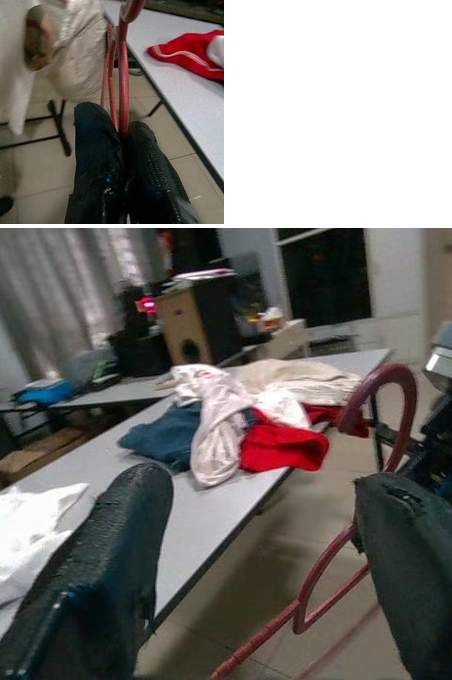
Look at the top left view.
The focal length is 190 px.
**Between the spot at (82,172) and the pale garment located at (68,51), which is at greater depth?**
The pale garment located at (68,51)

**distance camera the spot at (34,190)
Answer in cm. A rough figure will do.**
82 cm

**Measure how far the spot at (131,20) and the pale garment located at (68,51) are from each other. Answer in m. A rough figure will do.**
0.51 m

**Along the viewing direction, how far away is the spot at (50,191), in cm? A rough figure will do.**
84 cm

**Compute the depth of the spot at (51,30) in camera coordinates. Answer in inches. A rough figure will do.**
18 in

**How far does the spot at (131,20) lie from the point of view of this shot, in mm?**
69 mm

